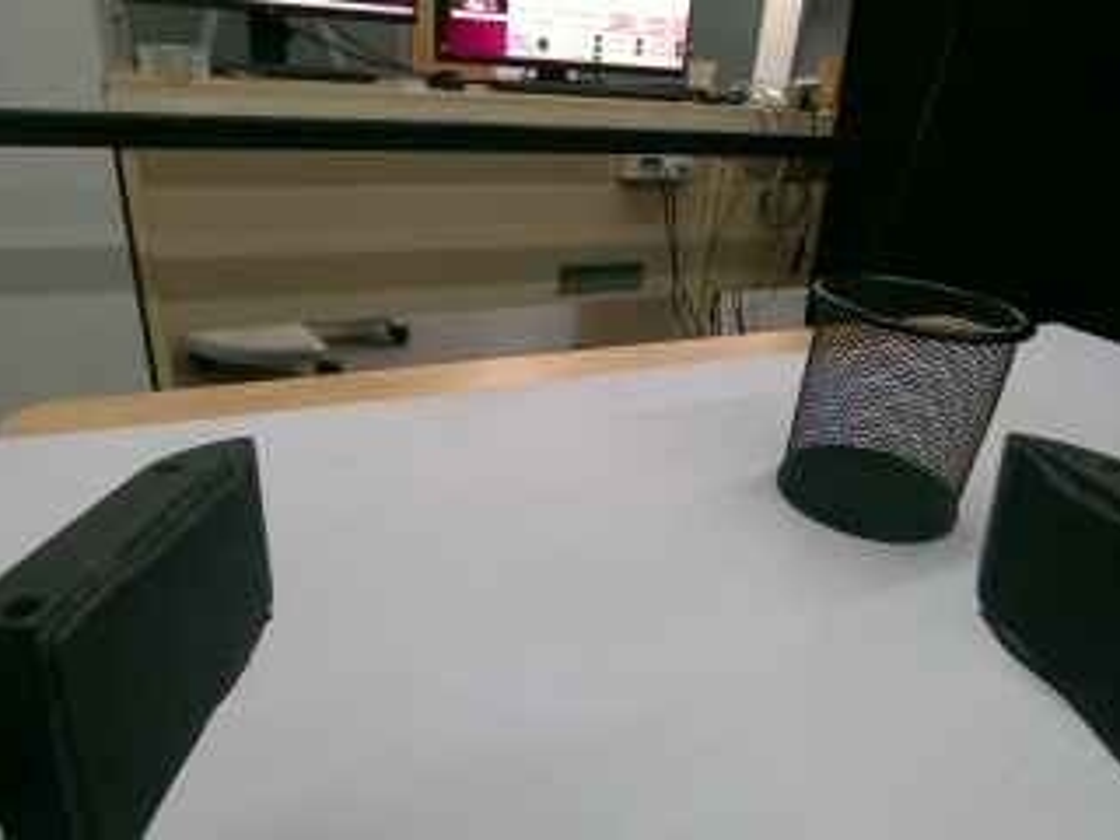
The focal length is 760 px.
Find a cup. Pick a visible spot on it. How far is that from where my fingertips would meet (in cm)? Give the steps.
Where the fingertips would meet: pixel (604, 470), depth ≈ 11.4 cm
Cup: pixel (918, 341), depth ≈ 29.4 cm
Forward = object depth - fingertip depth = 29.4 - 11.4 = 18.0 cm
Right of the fingertips ≈ 13.7 cm
Down from the fingertips ≈ -3.8 cm
Distance = sqrt(forward^2 + right^2 + down^2) = sqrt(18.0^2 + 13.7^2 + (-3.8)^2) = 22.9 cm
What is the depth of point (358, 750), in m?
0.215
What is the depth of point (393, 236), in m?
1.446
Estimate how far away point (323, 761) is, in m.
0.211
